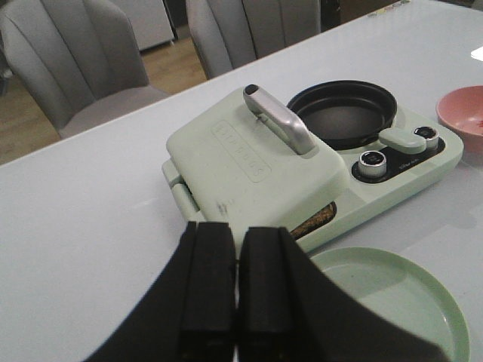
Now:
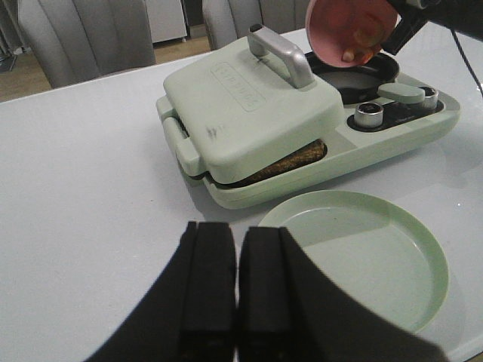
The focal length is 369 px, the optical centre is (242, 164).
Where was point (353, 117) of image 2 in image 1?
[357, 165]
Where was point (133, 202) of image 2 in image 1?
[153, 272]
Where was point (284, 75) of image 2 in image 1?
[284, 138]
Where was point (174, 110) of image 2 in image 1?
[181, 177]
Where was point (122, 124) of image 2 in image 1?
[129, 179]
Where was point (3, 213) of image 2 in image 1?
[28, 295]
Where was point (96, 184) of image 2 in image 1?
[113, 254]
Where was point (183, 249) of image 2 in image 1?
on the gripper
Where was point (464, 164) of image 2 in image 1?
[471, 199]
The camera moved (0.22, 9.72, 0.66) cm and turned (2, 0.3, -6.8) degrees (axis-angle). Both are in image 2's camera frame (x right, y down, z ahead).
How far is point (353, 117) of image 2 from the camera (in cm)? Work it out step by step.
Match in image 1: (357, 165)
Lens distortion: small
With the camera's turn undone = (357, 165) rotated by (-2, -0.3, 6.8) degrees = (353, 191)
Parallax in y = 191 - 117 = 74 px
Pixels from centre = 191 - 164 = 27 px
Depth = (focal length * move down - pixels from centre * move ahead) / parallax = (369 * 9.72 - 27 * 0.66) / 74 = (3586.68 - 17.82) / 74 = 3568.86 / 74 = 48.2 cm
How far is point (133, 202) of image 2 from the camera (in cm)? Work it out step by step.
Match in image 1: (153, 272)
Lens distortion: small
With the camera's turn undone = (153, 272) rotated by (-2, -0.3, 6.8) degrees = (137, 275)
Parallax in y = 275 - 202 = 73 px
Pixels from centre = 275 - 164 = 111 px
Depth = (focal length * move down - pixels from centre * move ahead) / parallax = (369 * 9.72 - 111 * 0.66) / 73 = (3586.68 - 73.26) / 73 = 3513.42 / 73 = 48.1 cm
